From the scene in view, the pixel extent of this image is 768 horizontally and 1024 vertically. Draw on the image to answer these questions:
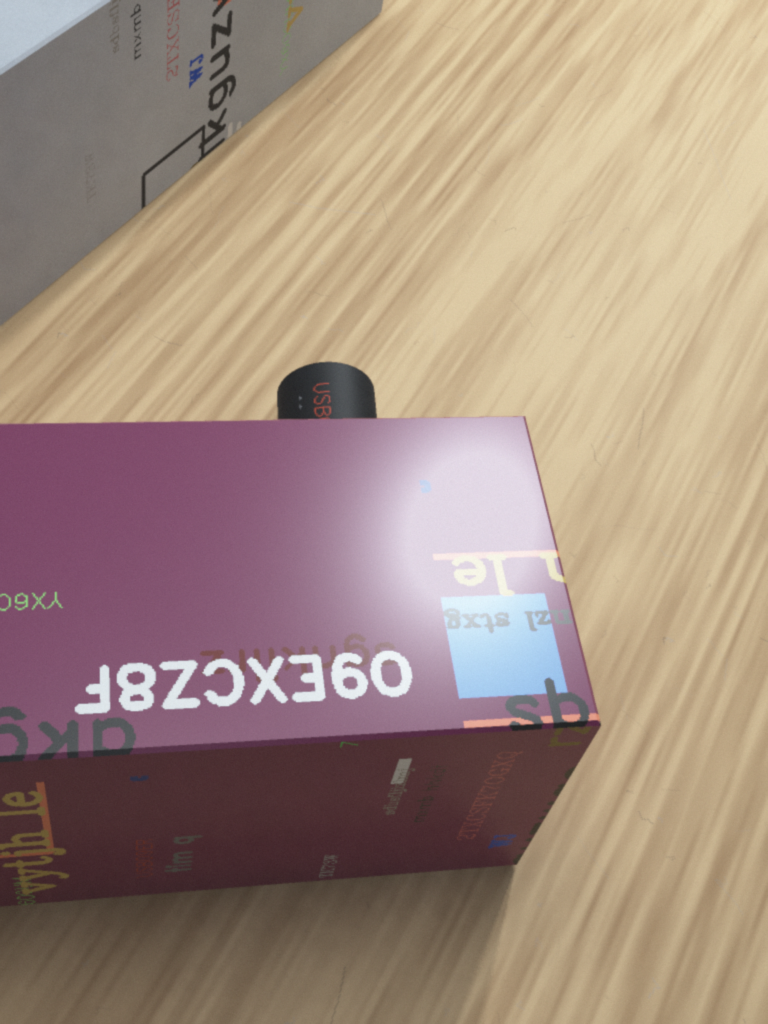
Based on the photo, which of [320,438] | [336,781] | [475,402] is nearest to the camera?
[336,781]

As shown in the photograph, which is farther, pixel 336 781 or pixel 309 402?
pixel 309 402

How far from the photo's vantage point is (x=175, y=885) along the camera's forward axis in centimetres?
28.4

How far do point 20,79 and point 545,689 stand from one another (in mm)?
194

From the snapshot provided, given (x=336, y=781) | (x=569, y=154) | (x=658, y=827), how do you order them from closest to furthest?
(x=336, y=781) → (x=658, y=827) → (x=569, y=154)

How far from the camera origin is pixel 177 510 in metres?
0.26

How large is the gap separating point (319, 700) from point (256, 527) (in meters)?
0.04

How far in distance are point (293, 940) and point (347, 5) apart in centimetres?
31.1

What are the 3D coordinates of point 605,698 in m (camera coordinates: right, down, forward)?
(0.054, 0.046, 0.331)

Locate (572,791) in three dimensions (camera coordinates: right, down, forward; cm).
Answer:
(4.4, 6.5, 31.5)

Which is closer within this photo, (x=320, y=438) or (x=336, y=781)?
(x=336, y=781)

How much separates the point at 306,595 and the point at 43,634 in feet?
0.16

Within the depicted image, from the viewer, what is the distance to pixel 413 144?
0.44m

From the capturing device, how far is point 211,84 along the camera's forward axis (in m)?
0.40

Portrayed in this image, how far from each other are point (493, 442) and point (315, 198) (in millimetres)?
169

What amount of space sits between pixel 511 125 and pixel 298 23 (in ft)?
0.26

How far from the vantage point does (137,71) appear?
0.36 m

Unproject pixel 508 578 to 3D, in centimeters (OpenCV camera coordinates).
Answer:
(2.4, 1.3, 26.1)

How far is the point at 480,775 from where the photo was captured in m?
0.26

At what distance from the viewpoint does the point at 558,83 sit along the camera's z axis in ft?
1.55

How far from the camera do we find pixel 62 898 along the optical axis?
0.28 m

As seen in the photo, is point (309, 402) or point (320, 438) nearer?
point (320, 438)

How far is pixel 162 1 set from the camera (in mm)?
357
